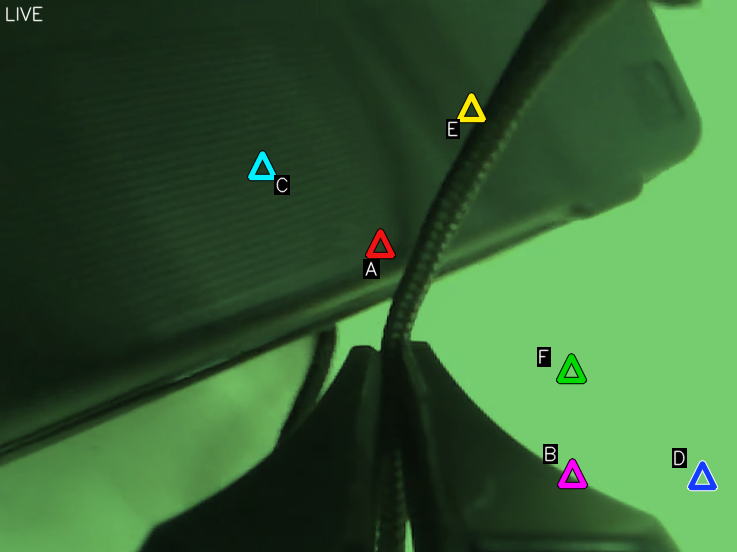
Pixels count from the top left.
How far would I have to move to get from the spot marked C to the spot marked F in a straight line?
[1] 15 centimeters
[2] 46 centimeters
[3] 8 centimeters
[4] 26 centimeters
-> 1
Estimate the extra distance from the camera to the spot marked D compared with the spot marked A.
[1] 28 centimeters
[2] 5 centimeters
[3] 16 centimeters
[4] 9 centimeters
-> 4
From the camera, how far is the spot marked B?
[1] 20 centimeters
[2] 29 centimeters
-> 1
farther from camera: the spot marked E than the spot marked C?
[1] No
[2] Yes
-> 2
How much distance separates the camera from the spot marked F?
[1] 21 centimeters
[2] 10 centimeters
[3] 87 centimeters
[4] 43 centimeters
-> 1
